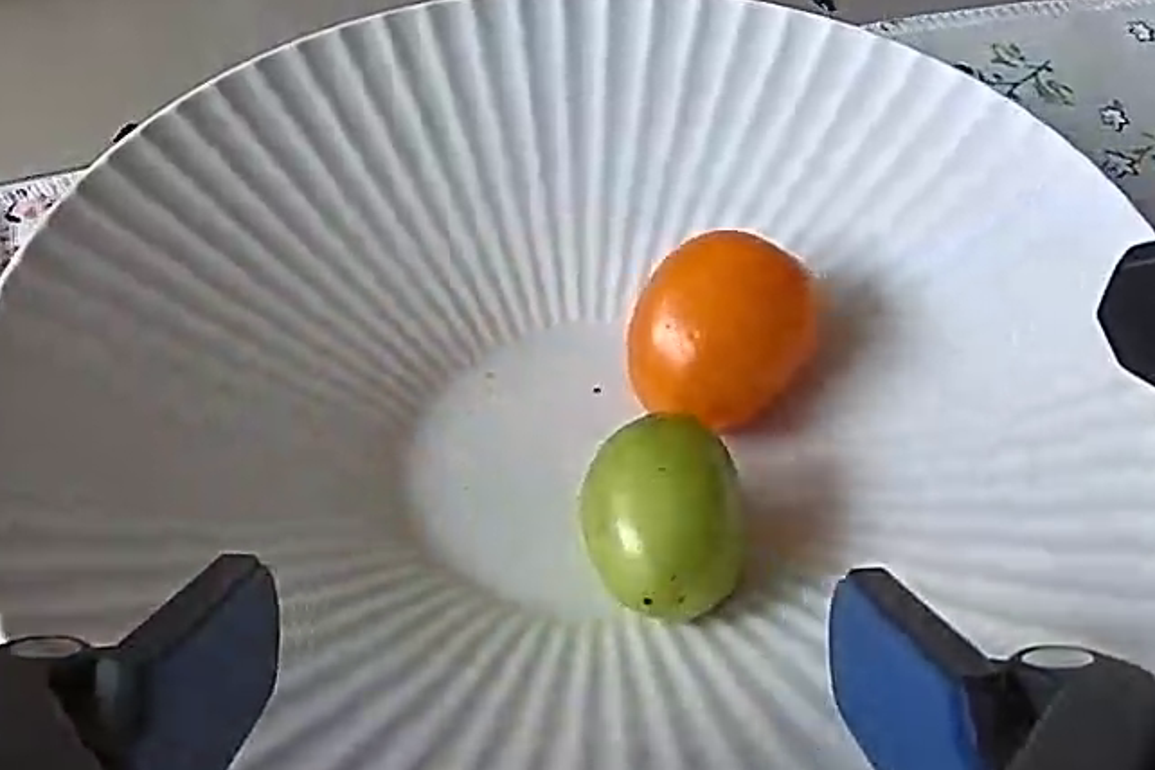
### Hey, how would you shift the light green tomato near <659, 508> so it ends up where the white ribbed plate near <319, 328> is? Use the camera's left/right, up/down and forward/back.
a. right: 6.0 cm; down: 2.5 cm; forward: 4.9 cm b. left: 6.0 cm; up: 2.5 cm; forward: 4.9 cm c. left: 6.0 cm; down: 2.5 cm; forward: 4.9 cm d. right: 6.0 cm; up: 2.5 cm; forward: 4.9 cm
b

### Which direction, right or left, would a robot push the orange near <718, 337> to get it to the white ribbed plate near <319, 328>?
a. left b. right
a

### Does the light green tomato near <659, 508> measure wider than 5 cm?
a. Yes b. No
b

### The light green tomato near <659, 508> doesn't move. Which direction in the frame, up or down, does the orange near <718, 337> have to travel to reach it?
a. down b. up
a

